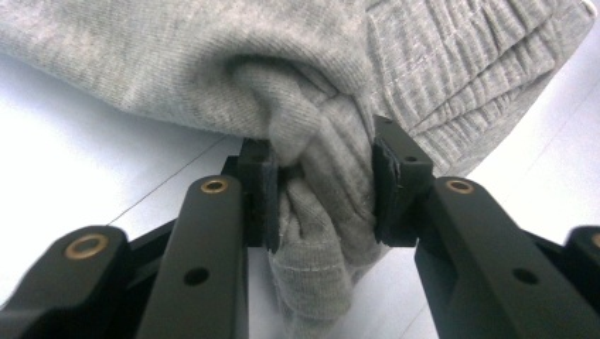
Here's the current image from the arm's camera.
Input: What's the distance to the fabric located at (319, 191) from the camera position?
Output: Depth: 2.9 inches.
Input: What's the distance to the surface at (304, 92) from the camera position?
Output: Depth: 2.6 inches.
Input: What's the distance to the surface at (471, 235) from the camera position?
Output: Depth: 2.1 inches.
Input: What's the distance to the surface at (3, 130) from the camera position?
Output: Depth: 3.7 inches.
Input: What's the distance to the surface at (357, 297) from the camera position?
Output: Depth: 4.1 inches.
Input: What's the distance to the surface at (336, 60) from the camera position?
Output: Depth: 2.4 inches.
